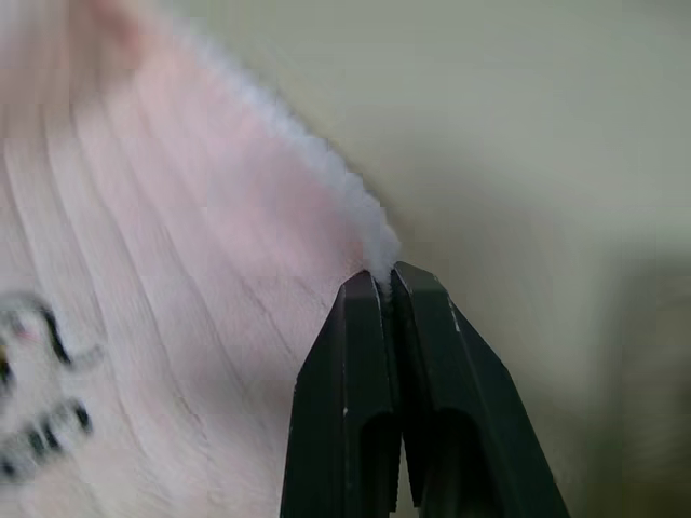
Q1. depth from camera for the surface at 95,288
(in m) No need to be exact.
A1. 0.12

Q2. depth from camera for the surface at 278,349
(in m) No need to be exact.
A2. 0.10

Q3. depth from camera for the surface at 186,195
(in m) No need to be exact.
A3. 0.13

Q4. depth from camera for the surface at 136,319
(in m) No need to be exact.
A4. 0.11

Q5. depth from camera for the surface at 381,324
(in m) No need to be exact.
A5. 0.07

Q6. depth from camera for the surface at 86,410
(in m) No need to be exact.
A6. 0.10

